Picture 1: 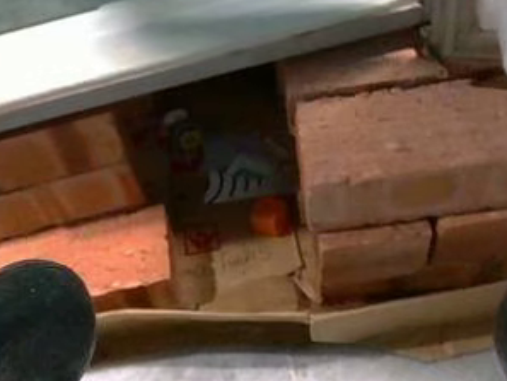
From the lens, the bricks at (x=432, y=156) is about 21 inches away.
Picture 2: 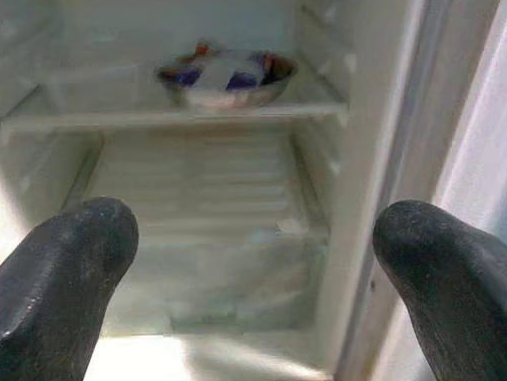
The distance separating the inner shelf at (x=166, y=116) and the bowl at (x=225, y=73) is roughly 3 inches.
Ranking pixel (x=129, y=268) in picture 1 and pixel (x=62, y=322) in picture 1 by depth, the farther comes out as pixel (x=129, y=268) in picture 1.
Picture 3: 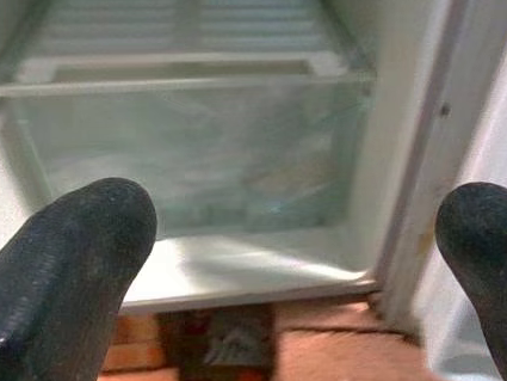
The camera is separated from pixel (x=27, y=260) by 3 inches.
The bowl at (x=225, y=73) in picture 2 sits 18 inches from the camera.
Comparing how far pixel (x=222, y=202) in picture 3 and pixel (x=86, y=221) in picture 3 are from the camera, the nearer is pixel (x=86, y=221) in picture 3.
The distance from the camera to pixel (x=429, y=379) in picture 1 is 25 inches.
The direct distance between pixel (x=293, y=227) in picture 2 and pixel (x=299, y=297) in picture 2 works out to 7 inches.
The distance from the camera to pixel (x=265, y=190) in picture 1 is 30 inches.
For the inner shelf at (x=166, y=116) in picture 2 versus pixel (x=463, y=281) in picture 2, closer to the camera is pixel (x=463, y=281) in picture 2.
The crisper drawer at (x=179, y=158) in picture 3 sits 22 inches from the camera.
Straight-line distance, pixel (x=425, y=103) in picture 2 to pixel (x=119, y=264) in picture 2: 12 inches.
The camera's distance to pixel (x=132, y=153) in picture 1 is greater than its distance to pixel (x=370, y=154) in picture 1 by 5 inches.
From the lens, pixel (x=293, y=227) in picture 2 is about 22 inches away.
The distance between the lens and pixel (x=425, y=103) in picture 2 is 13 inches.
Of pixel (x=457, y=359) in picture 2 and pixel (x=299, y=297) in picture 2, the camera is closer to pixel (x=457, y=359) in picture 2.
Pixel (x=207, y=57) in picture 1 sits 22 inches from the camera.
